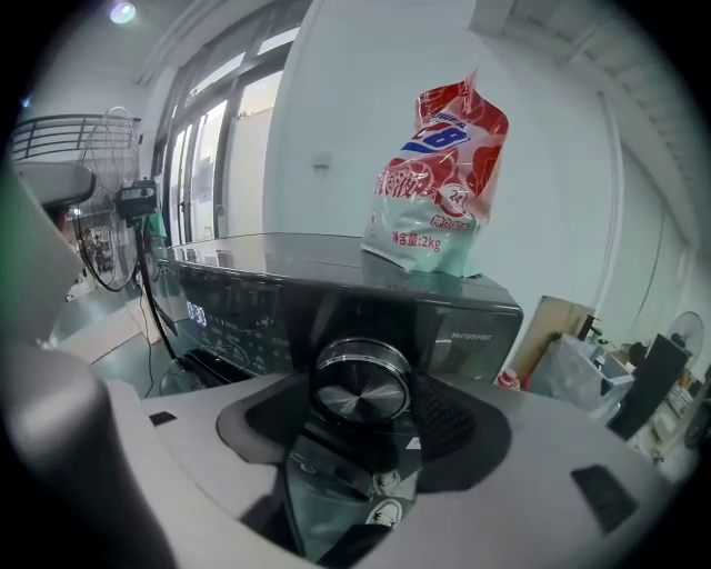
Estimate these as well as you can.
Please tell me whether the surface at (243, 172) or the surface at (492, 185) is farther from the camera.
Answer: the surface at (243, 172)
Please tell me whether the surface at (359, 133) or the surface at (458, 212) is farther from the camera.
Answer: the surface at (359, 133)
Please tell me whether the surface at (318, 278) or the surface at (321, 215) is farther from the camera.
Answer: the surface at (321, 215)
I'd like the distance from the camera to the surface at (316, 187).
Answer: 82.1cm
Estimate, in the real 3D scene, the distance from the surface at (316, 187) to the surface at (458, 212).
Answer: 90.6cm
